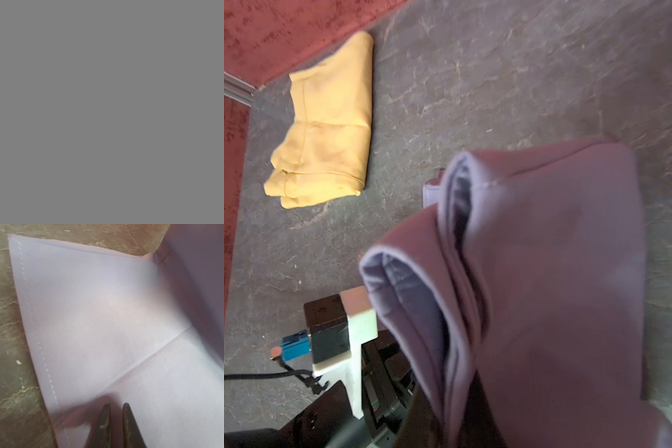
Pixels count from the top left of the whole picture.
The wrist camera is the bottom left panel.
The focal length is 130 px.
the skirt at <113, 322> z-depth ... 0.116 metres.
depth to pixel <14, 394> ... 0.090 metres.
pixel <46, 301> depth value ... 0.117 metres.
